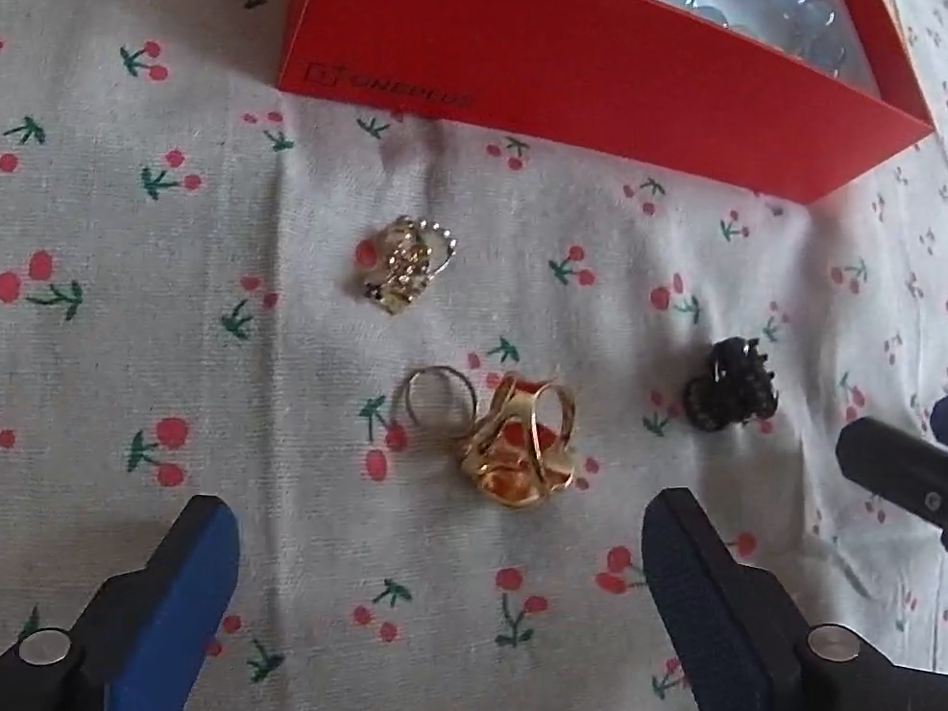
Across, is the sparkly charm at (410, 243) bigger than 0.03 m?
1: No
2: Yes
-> 1: No
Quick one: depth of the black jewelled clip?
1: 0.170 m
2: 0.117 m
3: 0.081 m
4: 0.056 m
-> 1: 0.170 m
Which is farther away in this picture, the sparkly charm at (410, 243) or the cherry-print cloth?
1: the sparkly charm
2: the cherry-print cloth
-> 1: the sparkly charm
